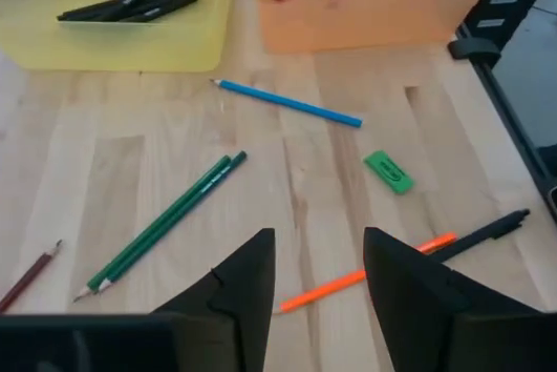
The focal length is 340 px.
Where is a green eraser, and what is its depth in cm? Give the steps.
Position in the image: (387, 171)
Edge pixels: (371, 154), (407, 190)
Size in the image = sqrt((407 - 371)**2 + (190 - 154)**2) = 51 px
Real size ~ 4.9 cm
Depth = focal length * real size / size in the image = 340 * 4.9 / 51 = 32.7 cm
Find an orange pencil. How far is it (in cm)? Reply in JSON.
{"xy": [356, 276], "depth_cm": 27.3}
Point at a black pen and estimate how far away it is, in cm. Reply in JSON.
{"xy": [487, 230], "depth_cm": 28.9}
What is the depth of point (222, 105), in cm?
36.5
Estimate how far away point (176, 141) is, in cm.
34.2
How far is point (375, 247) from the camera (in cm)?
9.4
